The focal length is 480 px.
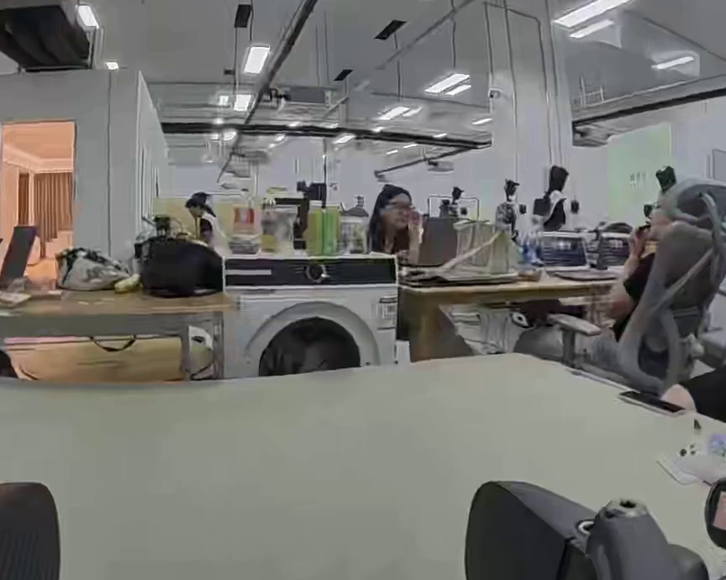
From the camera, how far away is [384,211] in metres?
2.533

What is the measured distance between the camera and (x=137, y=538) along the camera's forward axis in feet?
1.559

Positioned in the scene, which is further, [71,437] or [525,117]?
[525,117]

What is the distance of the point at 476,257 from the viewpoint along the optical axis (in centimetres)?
177.7

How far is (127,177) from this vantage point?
5678 millimetres

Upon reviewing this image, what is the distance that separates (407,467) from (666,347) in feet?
3.559

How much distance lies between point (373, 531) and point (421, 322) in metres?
1.198

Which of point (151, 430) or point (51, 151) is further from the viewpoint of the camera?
point (51, 151)

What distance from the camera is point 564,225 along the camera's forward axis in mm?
4306

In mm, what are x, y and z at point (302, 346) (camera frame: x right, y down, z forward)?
(-197, 189, 1584)

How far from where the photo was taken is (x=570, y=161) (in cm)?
677.1

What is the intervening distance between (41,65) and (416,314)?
19.718 feet

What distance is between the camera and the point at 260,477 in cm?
67.6

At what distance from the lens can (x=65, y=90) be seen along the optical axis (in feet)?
16.680

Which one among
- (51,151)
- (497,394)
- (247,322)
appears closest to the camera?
(497,394)

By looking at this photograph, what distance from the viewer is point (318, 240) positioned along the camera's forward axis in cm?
154.2

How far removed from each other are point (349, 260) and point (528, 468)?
3.204ft

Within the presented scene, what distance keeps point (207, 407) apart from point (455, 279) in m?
1.073

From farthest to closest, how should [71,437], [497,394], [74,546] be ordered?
[497,394]
[71,437]
[74,546]

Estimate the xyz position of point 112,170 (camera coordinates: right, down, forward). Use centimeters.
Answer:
(-326.6, -158.9, 556.5)

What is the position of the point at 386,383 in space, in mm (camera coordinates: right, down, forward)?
(64, 233, 1196)

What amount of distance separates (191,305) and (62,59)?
5.690 metres

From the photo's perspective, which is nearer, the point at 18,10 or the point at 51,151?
the point at 18,10
